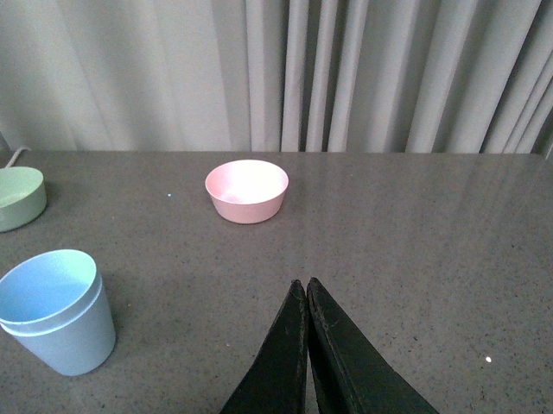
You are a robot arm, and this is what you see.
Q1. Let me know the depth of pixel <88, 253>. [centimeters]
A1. It's 44.2 centimeters away.

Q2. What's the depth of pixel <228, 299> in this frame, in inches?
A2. I'd say 15.0 inches.

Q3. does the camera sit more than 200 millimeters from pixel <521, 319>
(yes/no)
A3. Yes

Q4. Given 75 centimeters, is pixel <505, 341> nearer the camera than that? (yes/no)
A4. Yes

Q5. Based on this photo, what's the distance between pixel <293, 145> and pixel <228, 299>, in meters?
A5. Straight line: 0.381 meters.

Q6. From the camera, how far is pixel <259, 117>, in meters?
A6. 0.636 meters, roughly.

